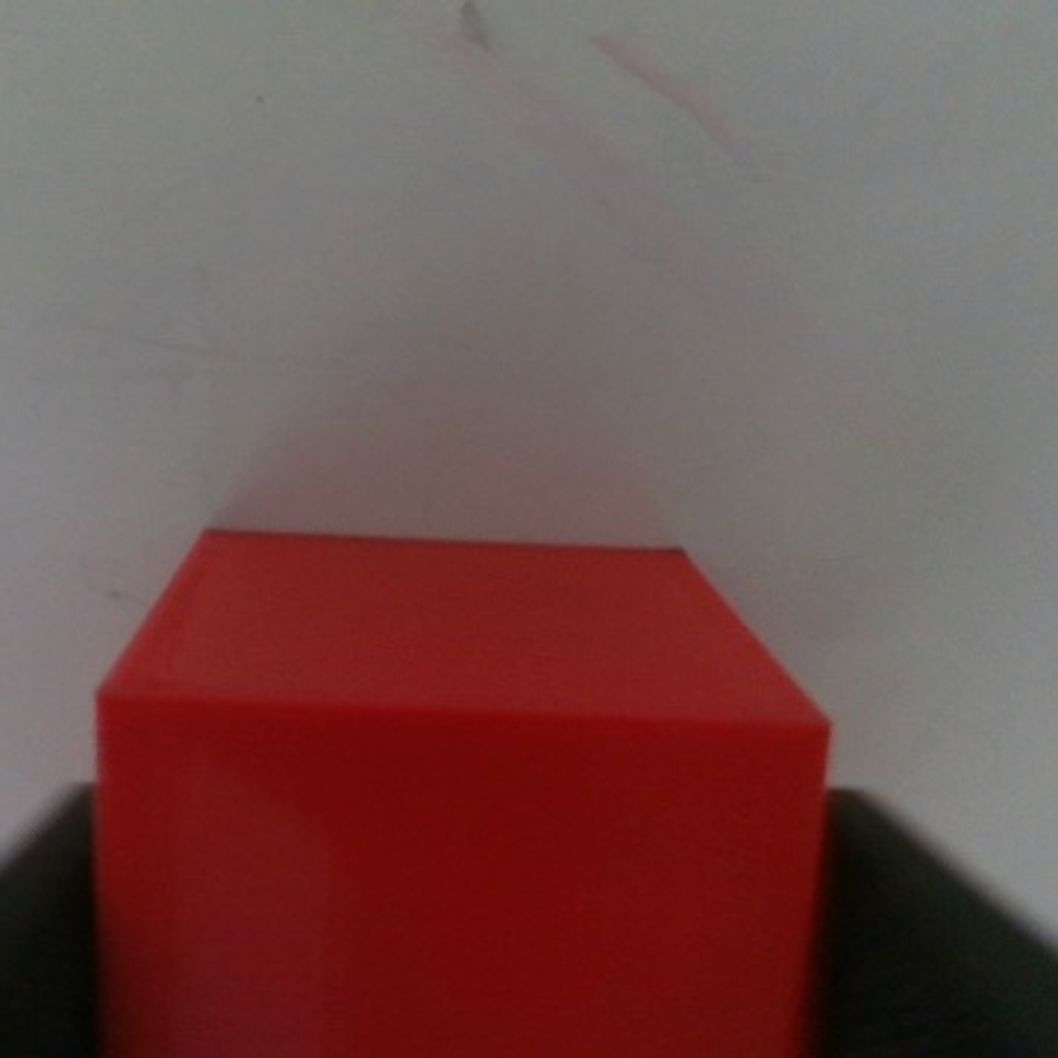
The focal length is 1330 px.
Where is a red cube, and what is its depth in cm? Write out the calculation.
Location: (462, 792)
Opposite edges: (98, 794), (821, 794)
Size in pixels = 821 - 98 = 723 px
Real size ≈ 5.5 cm
Depth = focal length · real size / size in pixels = 1330 · 5.5 / 723 = 10.1 cm
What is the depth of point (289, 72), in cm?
14.0
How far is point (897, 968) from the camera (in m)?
0.09
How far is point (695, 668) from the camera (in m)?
0.11
